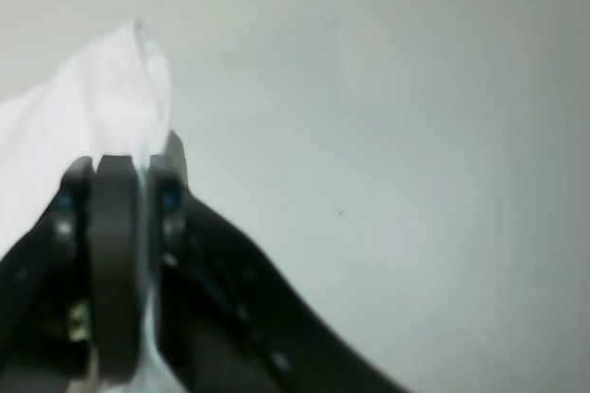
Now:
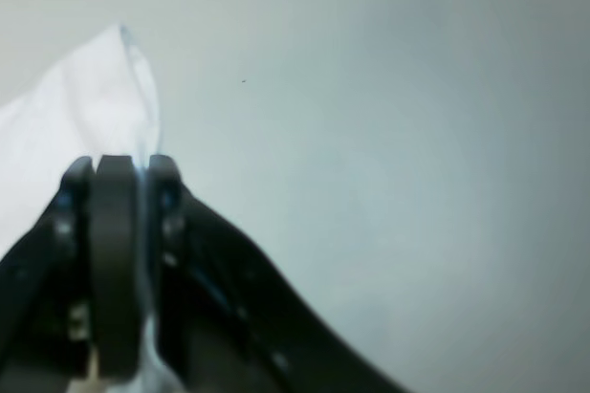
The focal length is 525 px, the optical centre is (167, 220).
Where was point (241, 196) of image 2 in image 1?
out of view
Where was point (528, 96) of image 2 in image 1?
out of view
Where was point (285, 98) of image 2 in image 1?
[386, 248]
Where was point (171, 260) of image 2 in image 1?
on the gripper
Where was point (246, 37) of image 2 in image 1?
[331, 158]
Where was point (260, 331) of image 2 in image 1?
on the gripper
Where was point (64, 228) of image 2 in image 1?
on the gripper
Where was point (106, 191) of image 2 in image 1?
on the gripper
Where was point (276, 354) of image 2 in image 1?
on the gripper
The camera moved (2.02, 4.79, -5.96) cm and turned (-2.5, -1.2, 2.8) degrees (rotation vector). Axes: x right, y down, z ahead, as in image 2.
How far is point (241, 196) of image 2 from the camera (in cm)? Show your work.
Same point in image 1: out of view, so can't triangulate
Estimated depth: about 20.3 cm
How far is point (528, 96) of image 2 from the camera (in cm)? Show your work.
Same point in image 1: out of view, so can't triangulate
Estimated depth: about 20.8 cm
